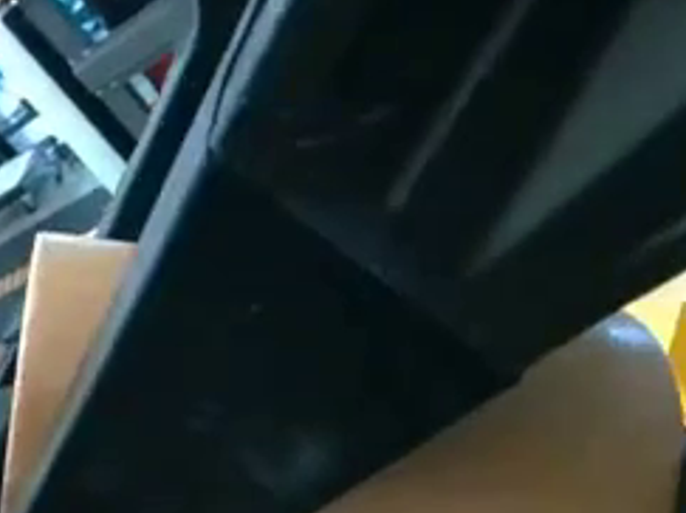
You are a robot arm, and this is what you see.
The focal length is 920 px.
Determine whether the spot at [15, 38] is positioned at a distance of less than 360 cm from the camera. Yes.
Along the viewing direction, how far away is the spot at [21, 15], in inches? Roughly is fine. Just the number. 99
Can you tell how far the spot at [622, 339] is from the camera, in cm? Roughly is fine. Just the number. 9
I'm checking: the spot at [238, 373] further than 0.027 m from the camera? Yes.
